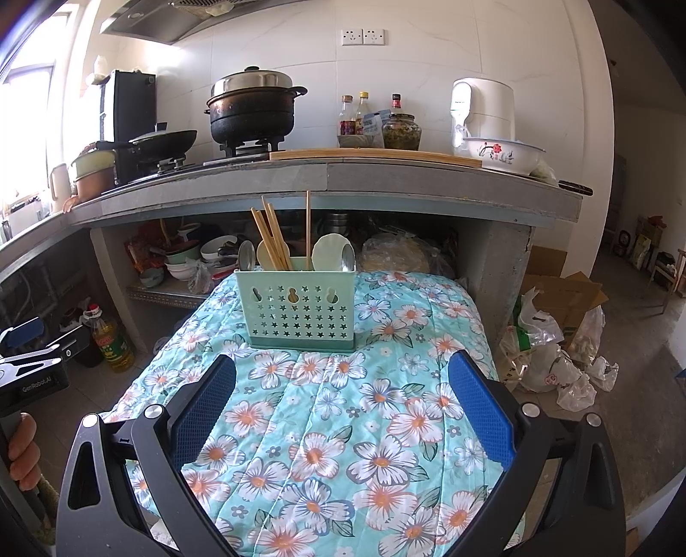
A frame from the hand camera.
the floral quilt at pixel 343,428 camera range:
0.30 m
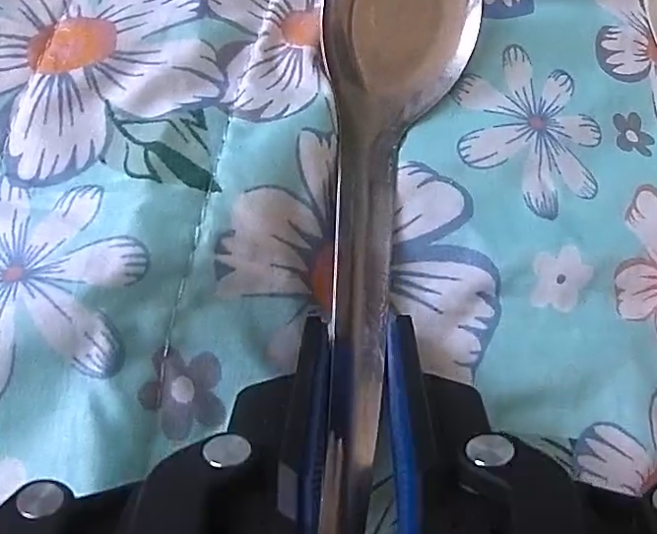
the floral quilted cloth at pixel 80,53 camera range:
0.13 m
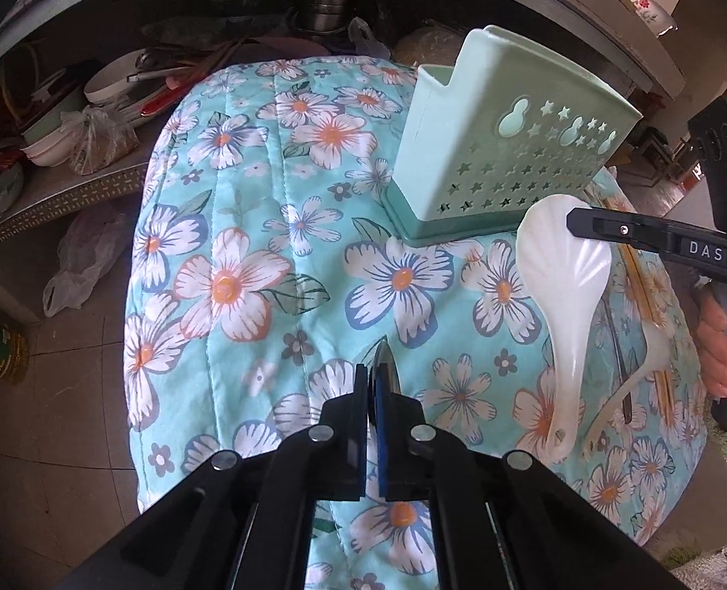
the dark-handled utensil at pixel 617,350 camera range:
0.20 m
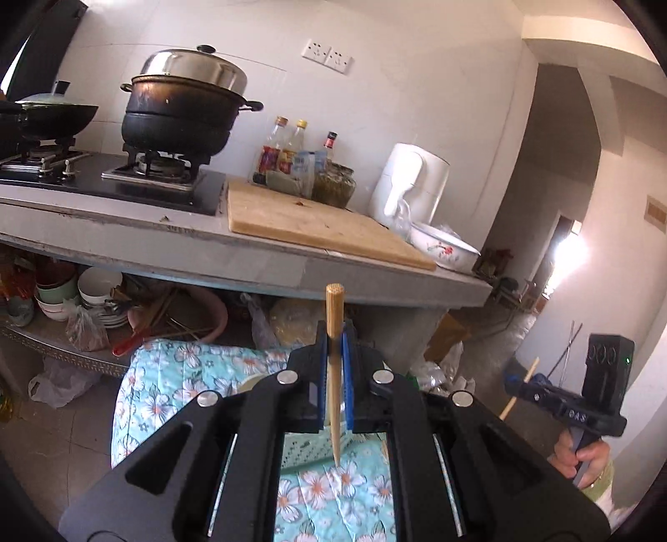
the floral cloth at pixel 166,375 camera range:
0.36 m
